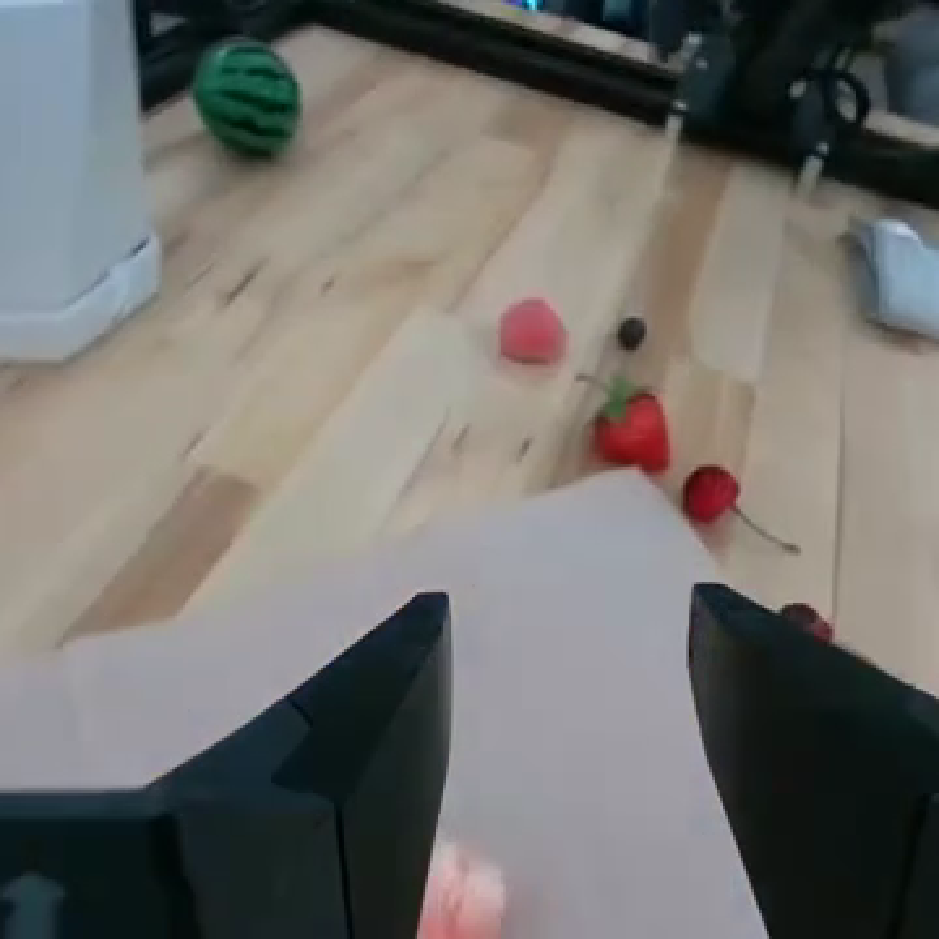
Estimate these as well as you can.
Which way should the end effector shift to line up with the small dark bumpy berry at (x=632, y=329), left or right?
Right

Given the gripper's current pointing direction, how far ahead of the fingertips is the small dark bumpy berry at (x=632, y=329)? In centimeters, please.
About 33.5 centimeters

